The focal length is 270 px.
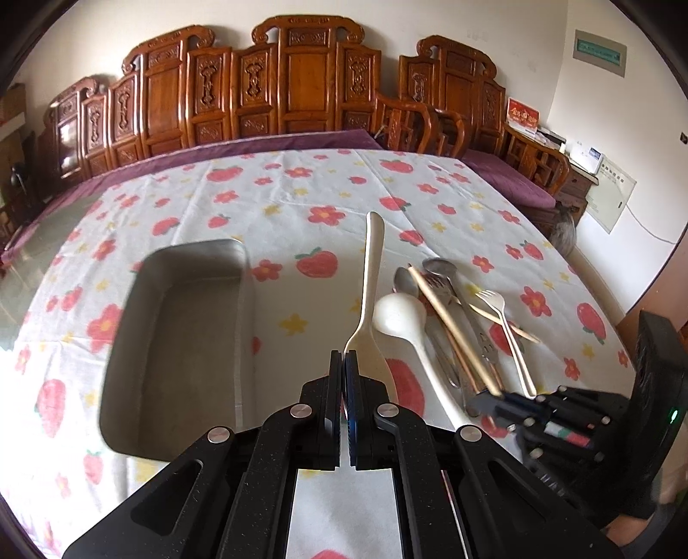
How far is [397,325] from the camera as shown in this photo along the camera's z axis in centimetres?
23.7

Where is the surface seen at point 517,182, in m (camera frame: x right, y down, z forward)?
(0.757, -0.480, 0.894)

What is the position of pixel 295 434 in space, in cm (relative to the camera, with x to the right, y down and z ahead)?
(-1.4, 4.2, 6.9)

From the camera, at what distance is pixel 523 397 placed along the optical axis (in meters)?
0.152

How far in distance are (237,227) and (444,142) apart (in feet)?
2.710

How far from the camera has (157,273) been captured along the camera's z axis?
9.31 inches

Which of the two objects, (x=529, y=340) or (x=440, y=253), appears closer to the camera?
(x=529, y=340)

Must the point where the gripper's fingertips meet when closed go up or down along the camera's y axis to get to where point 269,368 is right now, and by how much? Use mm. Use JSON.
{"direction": "down", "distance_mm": 32}

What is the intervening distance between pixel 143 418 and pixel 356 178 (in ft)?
1.646

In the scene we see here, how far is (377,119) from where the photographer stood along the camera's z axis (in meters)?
1.046

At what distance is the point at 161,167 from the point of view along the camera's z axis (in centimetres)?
79.6

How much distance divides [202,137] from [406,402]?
1323 mm

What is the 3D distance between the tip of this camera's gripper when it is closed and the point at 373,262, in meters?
0.066

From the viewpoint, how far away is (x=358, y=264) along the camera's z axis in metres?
0.315

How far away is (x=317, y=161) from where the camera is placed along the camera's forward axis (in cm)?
52.8

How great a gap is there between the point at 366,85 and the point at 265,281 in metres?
1.203

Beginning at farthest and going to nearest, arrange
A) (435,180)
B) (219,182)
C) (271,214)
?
1. (435,180)
2. (219,182)
3. (271,214)

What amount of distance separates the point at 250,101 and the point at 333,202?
3.185ft

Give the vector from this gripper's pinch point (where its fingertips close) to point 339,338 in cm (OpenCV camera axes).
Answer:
(-0.4, 0.8, 11.5)

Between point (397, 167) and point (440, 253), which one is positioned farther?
point (397, 167)

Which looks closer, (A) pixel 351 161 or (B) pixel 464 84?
(A) pixel 351 161

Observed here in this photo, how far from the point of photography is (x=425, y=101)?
1050mm

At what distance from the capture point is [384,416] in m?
0.075

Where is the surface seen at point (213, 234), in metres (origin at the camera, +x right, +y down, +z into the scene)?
(-0.185, -0.082, 0.335)

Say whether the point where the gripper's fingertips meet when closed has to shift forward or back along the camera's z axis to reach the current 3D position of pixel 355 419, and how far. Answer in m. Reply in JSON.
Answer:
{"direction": "back", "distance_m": 0.052}

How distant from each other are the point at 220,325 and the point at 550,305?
0.427 m

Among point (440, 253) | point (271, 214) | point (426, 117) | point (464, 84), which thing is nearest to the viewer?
point (440, 253)
